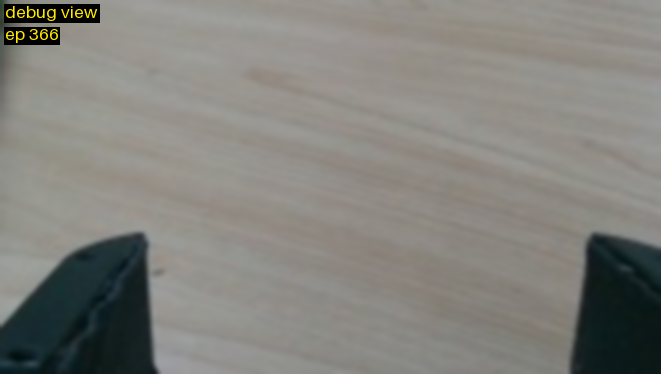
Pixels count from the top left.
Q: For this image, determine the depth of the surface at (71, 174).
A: That's 9 in.
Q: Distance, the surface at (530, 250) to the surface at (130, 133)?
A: Close to 5 in.
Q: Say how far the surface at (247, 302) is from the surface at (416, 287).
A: It comes to 2 in.
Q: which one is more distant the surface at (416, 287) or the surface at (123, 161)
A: That's the surface at (123, 161).
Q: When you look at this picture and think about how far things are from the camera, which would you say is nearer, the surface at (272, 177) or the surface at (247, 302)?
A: The surface at (247, 302), by the look of it.
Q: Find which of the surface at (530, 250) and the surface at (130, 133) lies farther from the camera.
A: The more distant is the surface at (130, 133).
